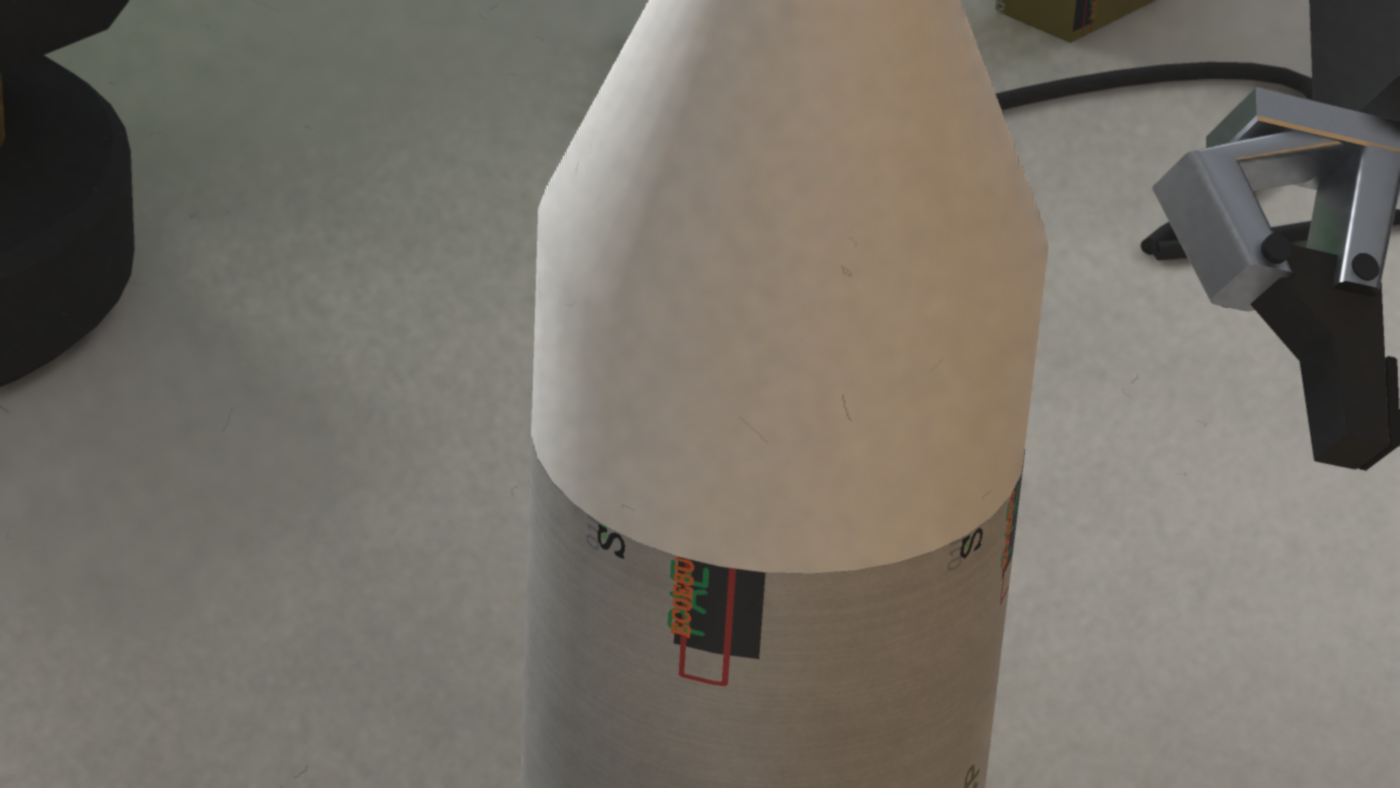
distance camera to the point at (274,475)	80.2 centimeters
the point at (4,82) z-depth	87.8 centimeters
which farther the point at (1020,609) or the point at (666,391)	the point at (1020,609)
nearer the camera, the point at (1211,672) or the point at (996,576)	the point at (996,576)
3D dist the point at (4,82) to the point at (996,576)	41.1 centimeters
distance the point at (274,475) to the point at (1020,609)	16.9 centimeters
